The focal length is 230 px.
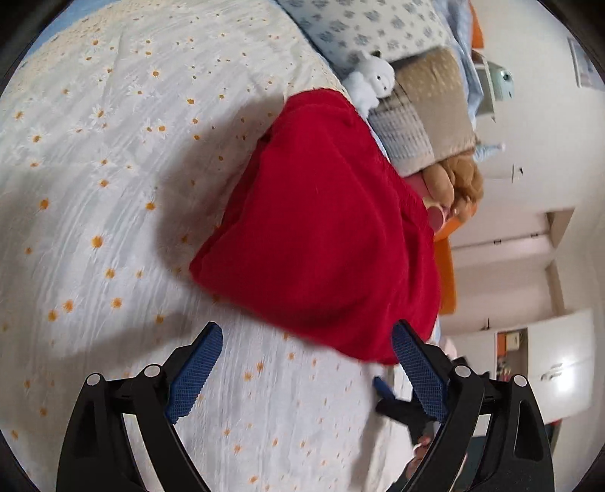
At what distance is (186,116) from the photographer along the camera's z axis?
126mm

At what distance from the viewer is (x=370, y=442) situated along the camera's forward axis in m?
0.25

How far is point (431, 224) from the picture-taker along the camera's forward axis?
844 millimetres

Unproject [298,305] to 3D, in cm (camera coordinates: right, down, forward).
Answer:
(-0.3, 2.2, 11.0)

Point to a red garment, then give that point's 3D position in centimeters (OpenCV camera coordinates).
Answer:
(321,235), at (0.8, -1.1, 10.3)

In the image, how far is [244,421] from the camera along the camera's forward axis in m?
0.12

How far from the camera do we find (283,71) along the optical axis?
23.3 cm

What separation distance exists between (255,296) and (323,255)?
0.121 feet

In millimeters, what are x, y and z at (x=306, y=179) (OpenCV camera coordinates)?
(1, -37, 101)

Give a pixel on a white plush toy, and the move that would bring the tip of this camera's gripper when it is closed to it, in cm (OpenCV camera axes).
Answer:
(373, 81), offset (16.1, -45.2, 27.5)

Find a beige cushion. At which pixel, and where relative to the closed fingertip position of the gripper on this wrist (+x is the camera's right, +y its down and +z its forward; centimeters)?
(434,101), offset (36.0, -47.2, 32.4)

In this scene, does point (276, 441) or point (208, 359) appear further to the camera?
point (276, 441)

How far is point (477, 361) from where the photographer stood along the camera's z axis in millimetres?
1498

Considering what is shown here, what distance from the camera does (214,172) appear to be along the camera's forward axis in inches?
5.76

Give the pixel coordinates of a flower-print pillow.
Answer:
(362, 30)

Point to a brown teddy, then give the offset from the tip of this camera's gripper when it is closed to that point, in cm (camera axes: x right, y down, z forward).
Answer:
[453,181], offset (55.4, -32.6, 56.5)

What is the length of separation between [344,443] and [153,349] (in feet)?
0.73

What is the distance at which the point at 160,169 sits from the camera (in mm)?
111

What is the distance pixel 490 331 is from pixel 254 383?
2.31 m

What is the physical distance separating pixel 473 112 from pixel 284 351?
1057 millimetres

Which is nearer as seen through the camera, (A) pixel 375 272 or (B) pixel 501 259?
(A) pixel 375 272

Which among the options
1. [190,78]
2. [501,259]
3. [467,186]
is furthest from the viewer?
[501,259]

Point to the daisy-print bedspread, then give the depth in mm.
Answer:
[113,170], 85 mm
